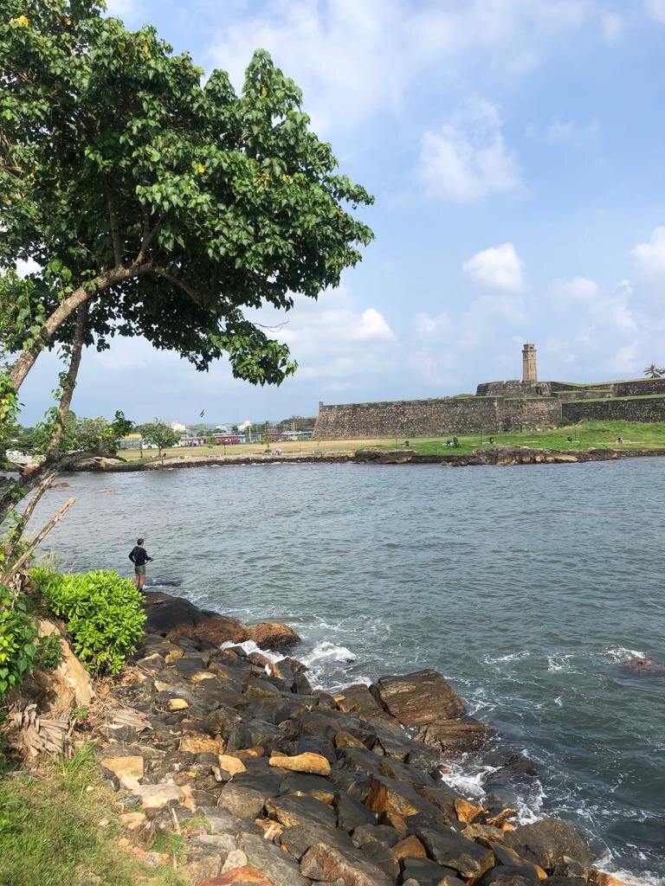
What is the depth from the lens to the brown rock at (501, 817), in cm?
735.5
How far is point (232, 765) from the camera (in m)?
6.59
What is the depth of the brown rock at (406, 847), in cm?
578.5
